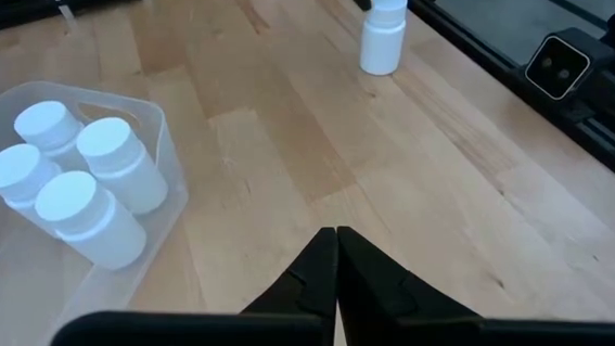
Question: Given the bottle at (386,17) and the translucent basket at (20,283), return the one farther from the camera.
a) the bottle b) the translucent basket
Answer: a) the bottle

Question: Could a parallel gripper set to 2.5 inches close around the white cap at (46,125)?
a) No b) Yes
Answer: b) Yes

